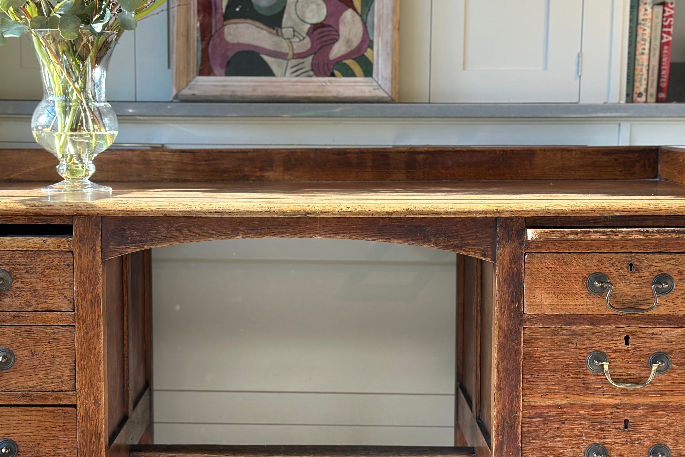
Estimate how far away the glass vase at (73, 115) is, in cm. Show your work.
Edge pixels: (80, 31), (83, 200)
True size ~ 31.4 cm
Apparent size = sqrt((83 - 80)**2 + (200 - 31)**2) = 169 px
Focal length ~ 970 px
Distance from the camera = focal length * true size / apparent size = 970 * 31.4 / 169 = 180.2 cm
